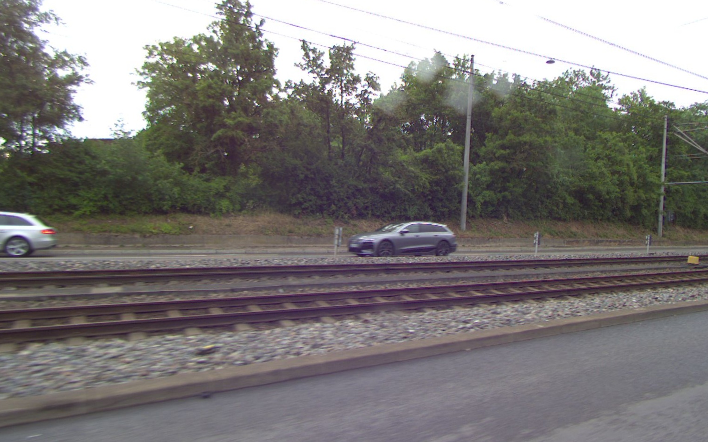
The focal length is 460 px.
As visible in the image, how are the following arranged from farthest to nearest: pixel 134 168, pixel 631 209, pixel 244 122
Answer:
pixel 631 209 > pixel 244 122 > pixel 134 168

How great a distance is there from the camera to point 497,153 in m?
35.4

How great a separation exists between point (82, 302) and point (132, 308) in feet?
3.14

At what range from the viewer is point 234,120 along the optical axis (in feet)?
74.7

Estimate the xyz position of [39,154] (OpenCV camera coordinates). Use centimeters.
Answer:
(-1399, -283, 2051)

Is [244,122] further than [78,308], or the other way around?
[244,122]

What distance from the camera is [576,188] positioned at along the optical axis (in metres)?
39.9

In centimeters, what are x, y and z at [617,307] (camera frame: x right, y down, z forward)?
(456, 143, 797)

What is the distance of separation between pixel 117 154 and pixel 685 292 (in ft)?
69.5

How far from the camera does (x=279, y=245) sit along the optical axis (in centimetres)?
2151

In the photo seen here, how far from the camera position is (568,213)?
38613 millimetres

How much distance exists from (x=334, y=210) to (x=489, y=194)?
41.7 ft

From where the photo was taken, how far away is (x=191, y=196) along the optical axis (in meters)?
22.9

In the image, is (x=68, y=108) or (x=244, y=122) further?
(x=244, y=122)

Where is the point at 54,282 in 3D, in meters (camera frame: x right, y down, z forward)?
(-5.74, 1.15, 8.81)

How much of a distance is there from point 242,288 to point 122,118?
15.8 metres

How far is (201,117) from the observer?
25512 mm

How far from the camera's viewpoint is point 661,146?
4601 cm

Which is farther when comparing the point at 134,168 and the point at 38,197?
the point at 134,168

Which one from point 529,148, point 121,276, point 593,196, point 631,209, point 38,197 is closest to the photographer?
point 121,276

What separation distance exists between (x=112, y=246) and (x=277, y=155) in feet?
33.0

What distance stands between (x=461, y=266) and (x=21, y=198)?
732 inches

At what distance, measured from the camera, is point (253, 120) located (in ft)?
78.0
